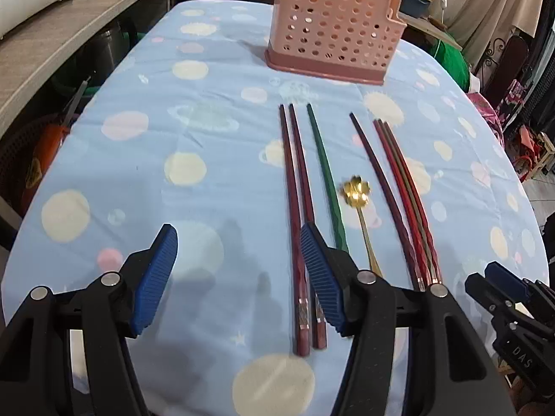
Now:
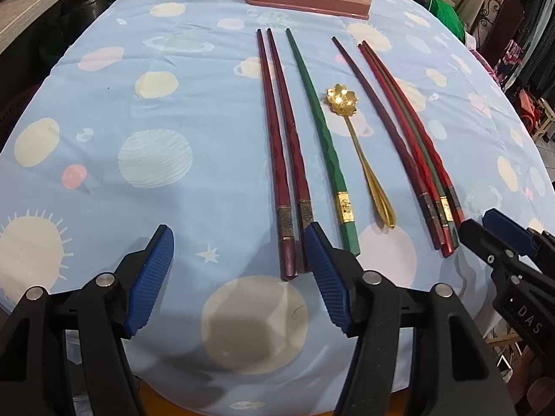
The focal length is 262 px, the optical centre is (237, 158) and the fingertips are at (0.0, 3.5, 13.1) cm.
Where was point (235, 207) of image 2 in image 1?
[261, 299]
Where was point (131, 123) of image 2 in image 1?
[163, 210]
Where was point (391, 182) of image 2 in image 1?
[392, 272]
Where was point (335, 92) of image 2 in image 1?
[351, 186]
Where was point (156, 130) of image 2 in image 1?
[188, 222]
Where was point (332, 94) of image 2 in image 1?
[349, 188]
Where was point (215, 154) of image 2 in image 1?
[244, 250]
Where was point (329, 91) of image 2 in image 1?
[346, 183]
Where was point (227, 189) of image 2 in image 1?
[254, 283]
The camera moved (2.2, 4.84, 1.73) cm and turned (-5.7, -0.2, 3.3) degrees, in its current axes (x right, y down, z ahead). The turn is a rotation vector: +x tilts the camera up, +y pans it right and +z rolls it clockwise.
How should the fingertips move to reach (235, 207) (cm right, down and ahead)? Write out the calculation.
Same point in image 1: (261, 299)
Lens distortion: too large to triangulate
Estimated depth ≈ 14.2 cm
Right of the camera = (x - centre x) × depth / focal length = (235 - 237) × 14.2 / 262 = -0.1 cm
Down from the camera = (y - centre y) × depth / focal length = (207 - 158) × 14.2 / 262 = 2.7 cm
From the fingertips = (right, down, depth) - fingertips = (-0.1, 2.7, 14.2) - (0.0, 3.5, 13.1) = (-0.1, -0.8, 1.1) cm
Between the fingers? maybe
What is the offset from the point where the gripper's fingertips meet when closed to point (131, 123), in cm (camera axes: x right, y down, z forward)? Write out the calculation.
Same point in image 1: (163, 210)
Lens distortion: too large to triangulate
Estimated depth ≈ 17.2 cm
Right of the camera ≈ -7.4 cm
Down from the camera ≈ -2.4 cm
From the fingertips = (right, down, depth) - fingertips = (-7.4, -2.4, 17.2) - (0.0, 3.5, 13.1) = (-7.4, -5.9, 4.1) cm
Between the fingers? no
